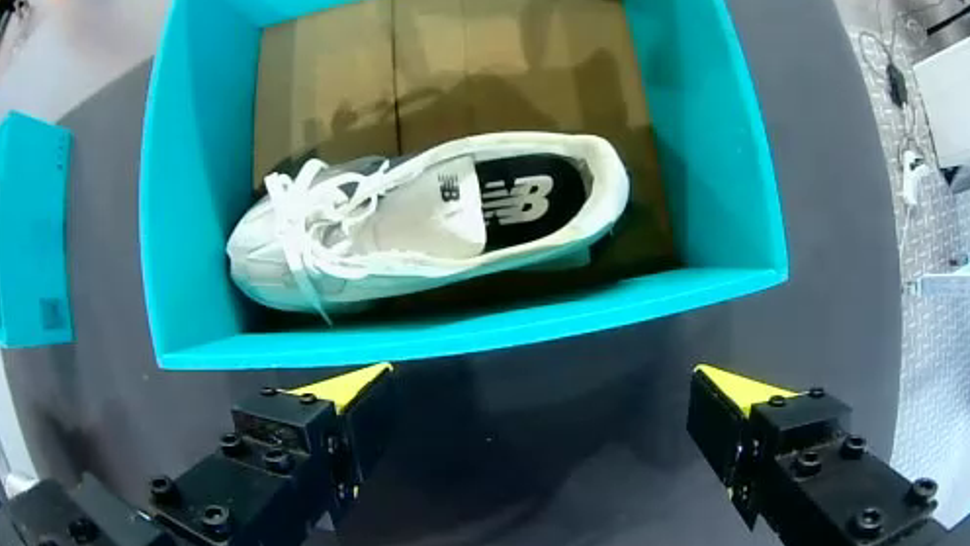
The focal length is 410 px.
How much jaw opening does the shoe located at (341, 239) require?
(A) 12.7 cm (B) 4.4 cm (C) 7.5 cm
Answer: (C)
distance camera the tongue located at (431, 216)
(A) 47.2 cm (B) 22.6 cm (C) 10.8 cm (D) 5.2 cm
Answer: (B)
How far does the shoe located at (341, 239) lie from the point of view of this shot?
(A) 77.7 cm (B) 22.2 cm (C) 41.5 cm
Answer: (B)
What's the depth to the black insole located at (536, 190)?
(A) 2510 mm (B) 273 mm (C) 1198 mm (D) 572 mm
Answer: (B)
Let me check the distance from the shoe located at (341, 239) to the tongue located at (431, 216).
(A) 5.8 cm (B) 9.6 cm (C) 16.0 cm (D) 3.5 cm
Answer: (A)
